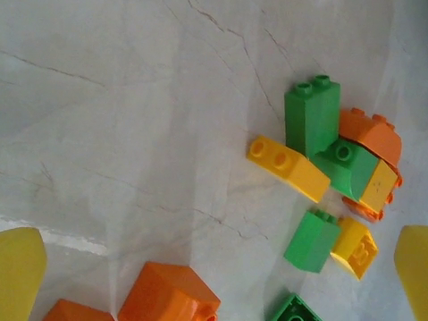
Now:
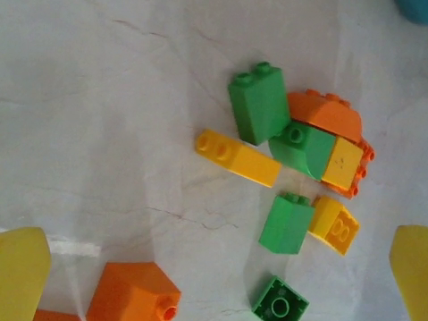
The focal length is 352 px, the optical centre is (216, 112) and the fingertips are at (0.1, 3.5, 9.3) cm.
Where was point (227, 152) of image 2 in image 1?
[286, 161]
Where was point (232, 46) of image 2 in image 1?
[296, 54]
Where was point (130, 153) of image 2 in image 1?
[188, 150]
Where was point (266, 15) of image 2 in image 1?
[330, 28]
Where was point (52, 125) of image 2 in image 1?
[124, 111]
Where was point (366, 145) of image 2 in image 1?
[398, 171]
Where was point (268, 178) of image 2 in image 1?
[316, 193]
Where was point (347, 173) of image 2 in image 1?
[380, 197]
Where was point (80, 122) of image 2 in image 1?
[150, 111]
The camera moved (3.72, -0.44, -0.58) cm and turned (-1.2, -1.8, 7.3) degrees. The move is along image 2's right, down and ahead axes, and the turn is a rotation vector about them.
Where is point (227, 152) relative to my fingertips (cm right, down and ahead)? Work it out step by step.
Same point in image 1: (286, 161)
Lens distortion: small
With the camera's turn undone = (286, 161) rotated by (1.2, 1.8, -7.3) degrees = (303, 144)
Disparity in x = 303 - 227 = 76 px
Pixels from centre = 303 - 216 = 87 px
Depth = (focal length * move right - pixels from centre * move ahead) / disparity = (352 * 3.72 - 87 * (-0.58)) / 76 = (1309.44 - (-50.46)) / 76 = 1359.9 / 76 = 17.9 cm
Right of the camera = (x - centre x) * depth / focal length = (227 - 216) * 17.9 / 352 = 0.6 cm
Down from the camera = (y - centre y) * depth / focal length = (152 - 112) * 17.9 / 352 = 2.0 cm
From the fingertips = (right, down, depth) - fingertips = (0.6, 2.0, 17.9) - (0.1, 3.5, 9.3) = (0.5, -1.5, 8.6) cm
Between the fingers? no
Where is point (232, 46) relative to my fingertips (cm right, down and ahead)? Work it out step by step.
Same point in image 1: (296, 54)
Lens distortion: small
With the camera's turn undone = (296, 54) rotated by (1.2, 1.8, -7.3) degrees = (299, 35)
Disparity in x = 299 - 232 = 67 px
Pixels from centre = 299 - 216 = 83 px
Depth = (focal length * move right - pixels from centre * move ahead) / disparity = (352 * 3.72 - 83 * (-0.58)) / 67 = (1309.44 - (-48.14)) / 67 = 1357.58 / 67 = 20.3 cm
Right of the camera = (x - centre x) * depth / focal length = (232 - 216) * 20.3 / 352 = 0.9 cm
Down from the camera = (y - centre y) * depth / focal length = (46 - 112) * 20.3 / 352 = -3.8 cm
From the fingertips = (right, down, depth) - fingertips = (0.9, -3.8, 20.3) - (0.1, 3.5, 9.3) = (0.8, -7.3, 11.0) cm
Between the fingers? no
